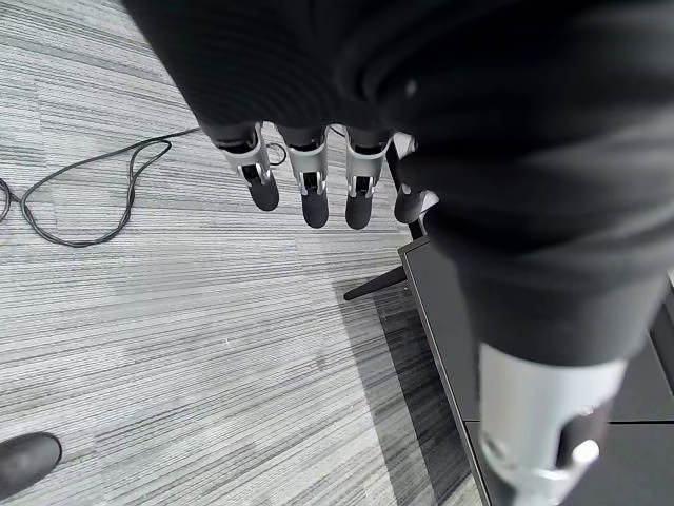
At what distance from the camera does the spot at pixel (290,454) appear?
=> ~25.2 inches.
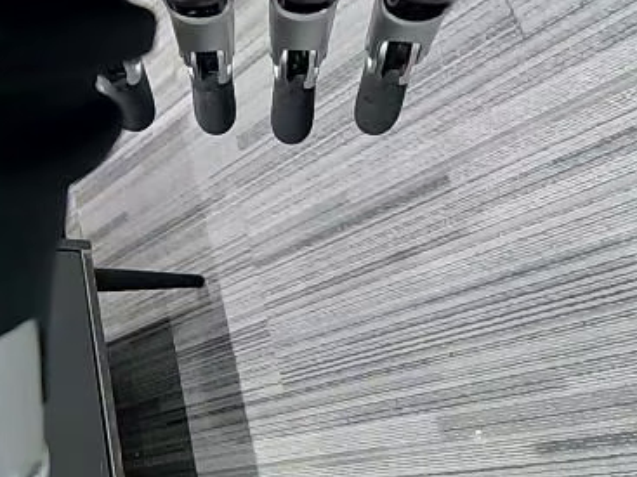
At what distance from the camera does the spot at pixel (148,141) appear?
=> ~40.0 inches.
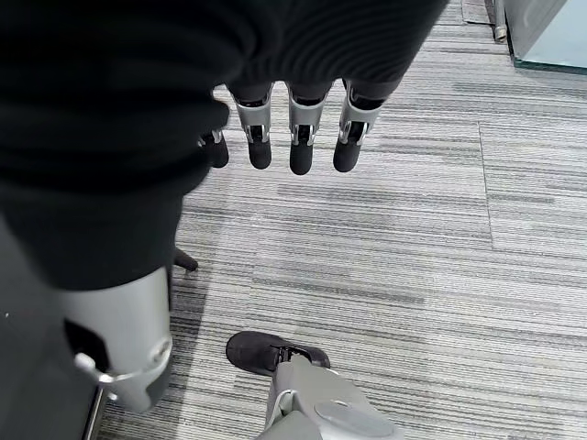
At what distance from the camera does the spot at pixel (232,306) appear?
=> ~21.7 inches.
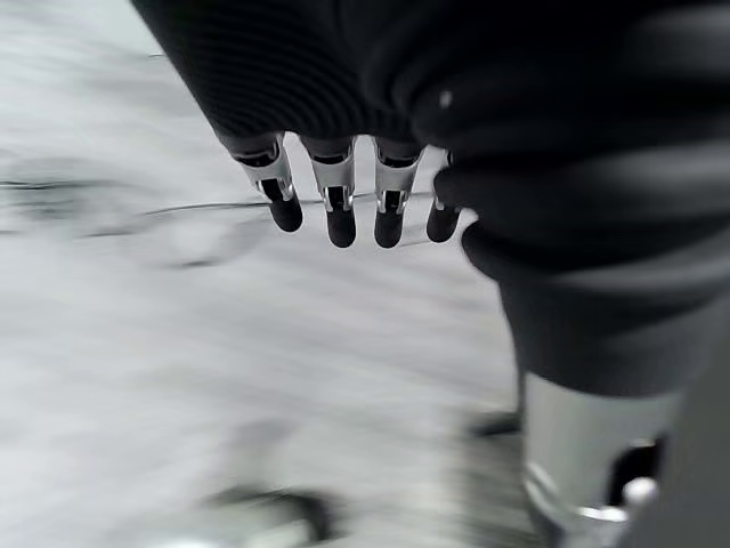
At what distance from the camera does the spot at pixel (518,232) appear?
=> ~2.2 inches.
